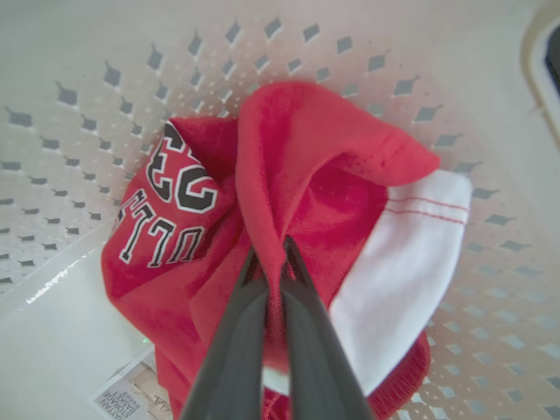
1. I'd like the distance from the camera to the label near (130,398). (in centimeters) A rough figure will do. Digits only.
17
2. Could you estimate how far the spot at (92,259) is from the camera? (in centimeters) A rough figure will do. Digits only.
17
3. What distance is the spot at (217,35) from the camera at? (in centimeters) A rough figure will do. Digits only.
11
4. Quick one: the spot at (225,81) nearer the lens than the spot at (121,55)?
No.
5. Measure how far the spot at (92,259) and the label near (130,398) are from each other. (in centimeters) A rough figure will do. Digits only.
9
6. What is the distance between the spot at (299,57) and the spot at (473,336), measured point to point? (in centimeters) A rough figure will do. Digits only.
15
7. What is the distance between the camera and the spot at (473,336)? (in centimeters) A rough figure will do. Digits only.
13
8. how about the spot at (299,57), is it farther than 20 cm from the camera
No.
